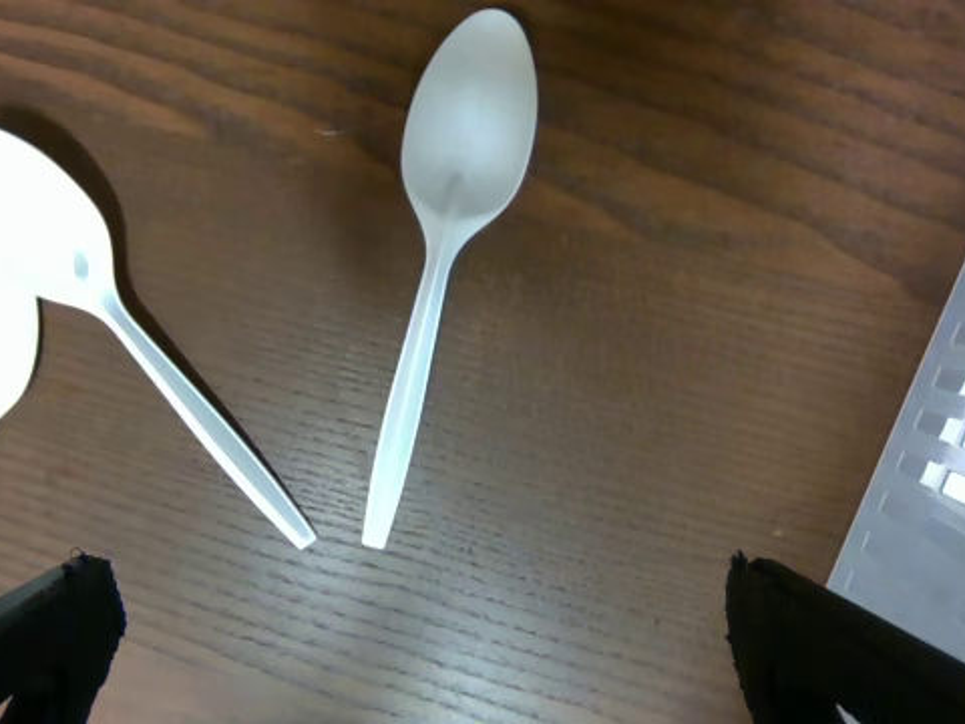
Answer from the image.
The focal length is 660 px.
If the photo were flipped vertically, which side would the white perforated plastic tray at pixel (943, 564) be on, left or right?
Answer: right
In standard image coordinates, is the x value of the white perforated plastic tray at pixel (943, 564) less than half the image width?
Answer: no
